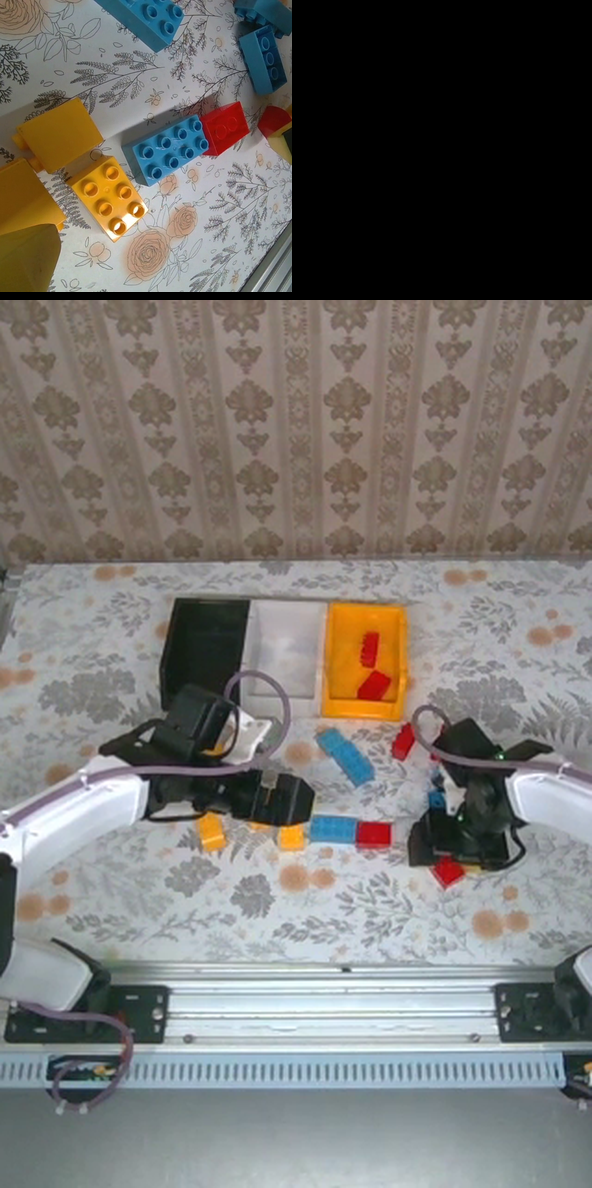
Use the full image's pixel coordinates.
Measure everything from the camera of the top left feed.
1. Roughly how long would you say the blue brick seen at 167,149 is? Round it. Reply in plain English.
The overall length of the blue brick seen at 167,149 works out to 7 centimeters.
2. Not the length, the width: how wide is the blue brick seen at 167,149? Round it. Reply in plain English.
The physical width of the blue brick seen at 167,149 comes out to 3 centimeters.
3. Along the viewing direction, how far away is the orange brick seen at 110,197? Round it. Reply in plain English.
The camera's distance to the orange brick seen at 110,197 comes out to 15 centimeters.
